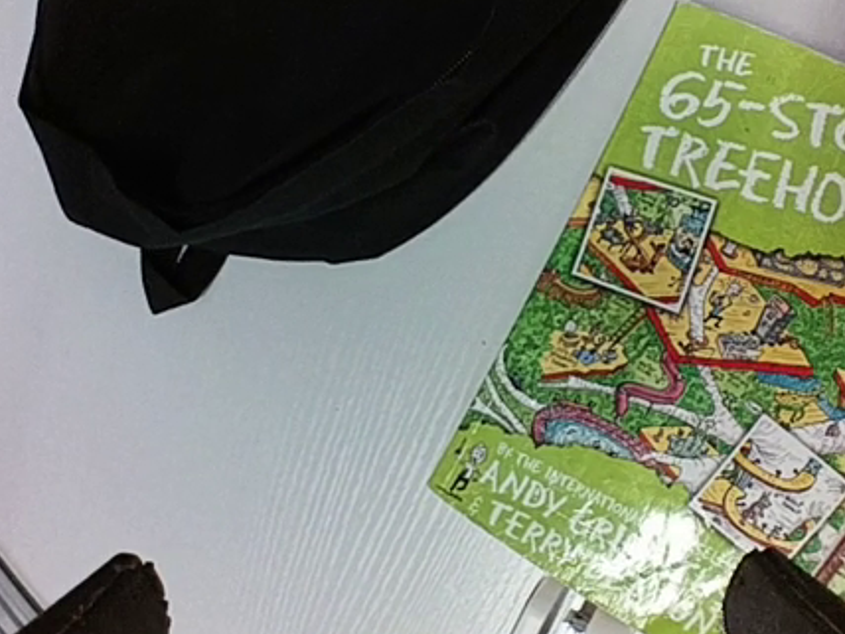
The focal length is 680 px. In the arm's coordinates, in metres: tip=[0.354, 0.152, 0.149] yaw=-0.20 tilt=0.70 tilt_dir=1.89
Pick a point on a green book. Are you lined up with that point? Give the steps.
Green book: pixel (733, 313)
Spot straight below the gripper: (611, 457)
Offset right in the image ≈ 0.040 m
Offset up in the image ≈ 0.046 m
Image right, in the arm's axes = (cos(yaw), sin(yaw)) = (cos(-0.20), sin(-0.20)) = (0.980, -0.199)
Image up, in the arm's axes = (-sin(yaw), cos(yaw)) = (0.199, 0.980)
Move = offset right × image right + offset up × image up = 0.040 × (0.980, -0.199) + 0.046 × (0.199, 0.980) = (0.048, 0.037) m
Target = tip + move = (0.354, 0.152) + (0.048, 0.037) = (0.402, 0.189) m
Distance to move = √(0.048² + 0.037²) = 0.061 m
Lined up (within 0.02 m)? 0.061 ≥ 0.02, so no
